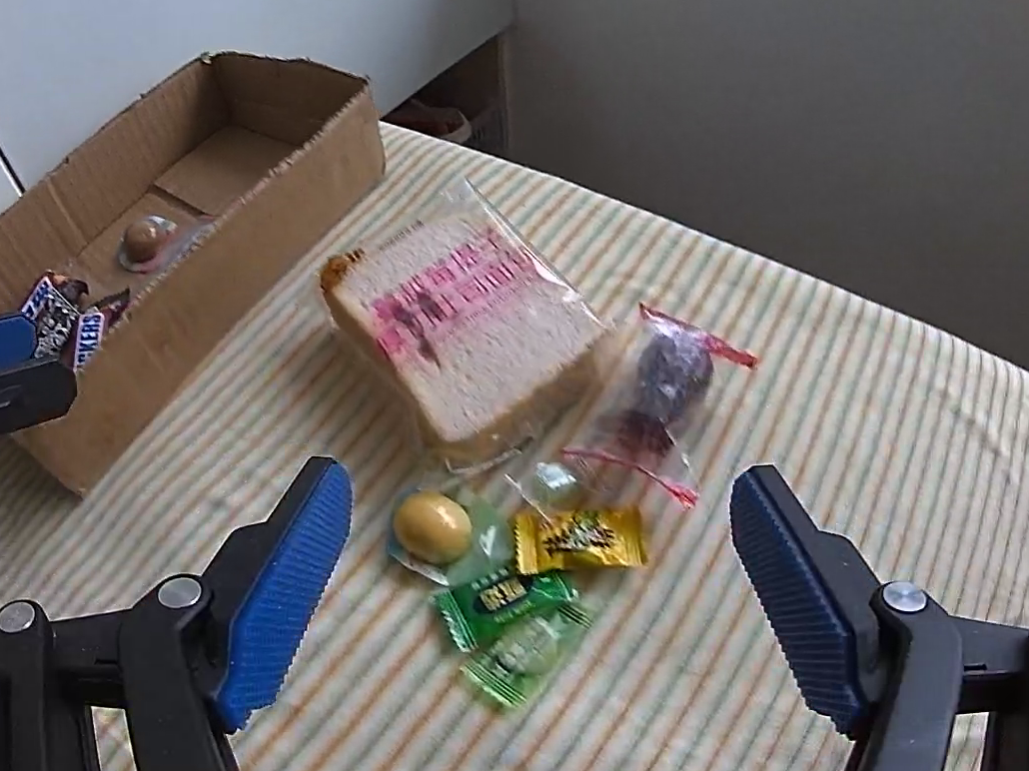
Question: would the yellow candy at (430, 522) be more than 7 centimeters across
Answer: no

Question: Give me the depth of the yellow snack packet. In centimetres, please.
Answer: approx. 21.0 centimeters

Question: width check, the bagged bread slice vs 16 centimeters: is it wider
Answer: no

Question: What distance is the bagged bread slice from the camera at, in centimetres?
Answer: approx. 24.2 centimeters

